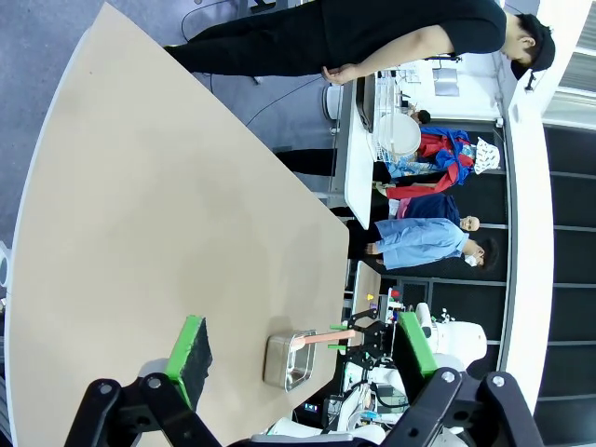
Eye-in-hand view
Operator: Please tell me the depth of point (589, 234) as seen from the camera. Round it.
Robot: 3.2 m from the camera.
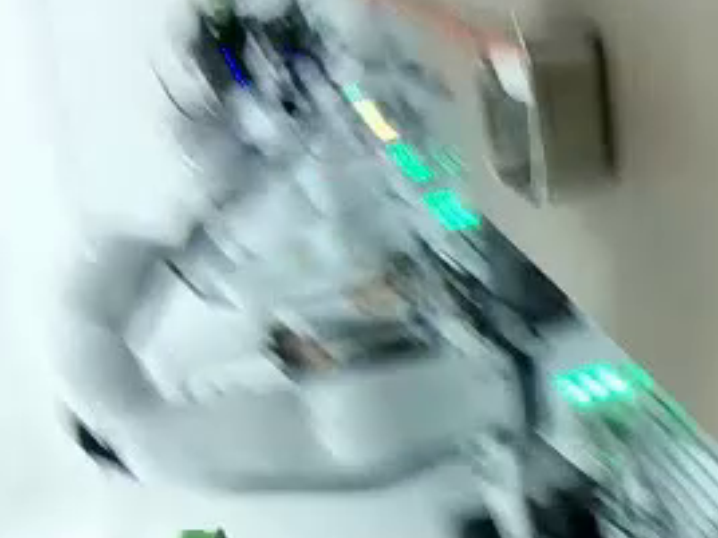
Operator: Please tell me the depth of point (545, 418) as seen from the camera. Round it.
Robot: 1.2 m from the camera.
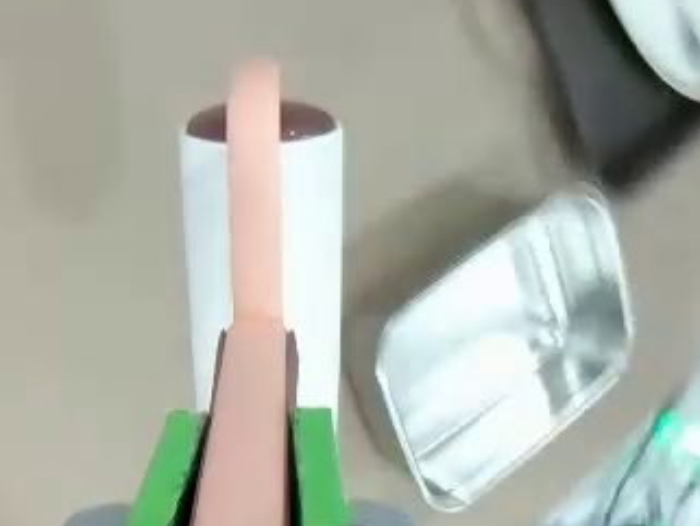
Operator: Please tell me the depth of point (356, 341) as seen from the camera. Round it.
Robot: 0.4 m from the camera.
